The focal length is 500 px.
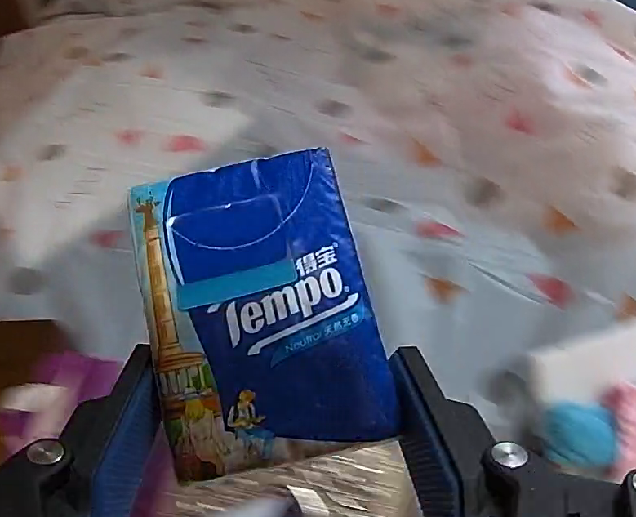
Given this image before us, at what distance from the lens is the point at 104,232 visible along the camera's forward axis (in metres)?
0.442

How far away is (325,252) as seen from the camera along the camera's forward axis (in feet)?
0.362

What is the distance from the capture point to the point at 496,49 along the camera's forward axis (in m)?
0.524

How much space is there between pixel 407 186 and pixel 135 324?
0.923 ft

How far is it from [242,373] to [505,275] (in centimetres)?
32.8

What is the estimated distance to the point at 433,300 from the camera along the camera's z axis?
37.8 centimetres

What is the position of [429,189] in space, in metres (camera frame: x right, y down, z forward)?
(0.109, -0.065, 0.477)

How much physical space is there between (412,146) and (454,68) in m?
0.120

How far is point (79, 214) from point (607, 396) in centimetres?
47.5

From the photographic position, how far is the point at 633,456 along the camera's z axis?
24.0 centimetres

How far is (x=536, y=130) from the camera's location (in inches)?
17.47

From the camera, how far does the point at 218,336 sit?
106 mm

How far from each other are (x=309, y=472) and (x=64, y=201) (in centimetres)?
38.9

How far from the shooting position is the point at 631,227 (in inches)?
14.01

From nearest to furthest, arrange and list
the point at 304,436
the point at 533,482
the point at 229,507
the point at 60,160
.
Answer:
the point at 533,482 → the point at 304,436 → the point at 229,507 → the point at 60,160

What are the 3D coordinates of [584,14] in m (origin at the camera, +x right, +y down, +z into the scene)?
(0.370, -0.319, 0.552)

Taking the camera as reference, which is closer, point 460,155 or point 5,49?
point 460,155

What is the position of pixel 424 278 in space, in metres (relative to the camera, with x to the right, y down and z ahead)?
(0.084, 0.017, 0.392)

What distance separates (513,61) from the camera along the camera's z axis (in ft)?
1.631

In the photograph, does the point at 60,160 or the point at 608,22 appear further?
the point at 608,22

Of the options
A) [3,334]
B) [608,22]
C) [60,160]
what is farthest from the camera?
[608,22]

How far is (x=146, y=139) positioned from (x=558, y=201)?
1.374 ft

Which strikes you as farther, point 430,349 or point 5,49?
point 5,49
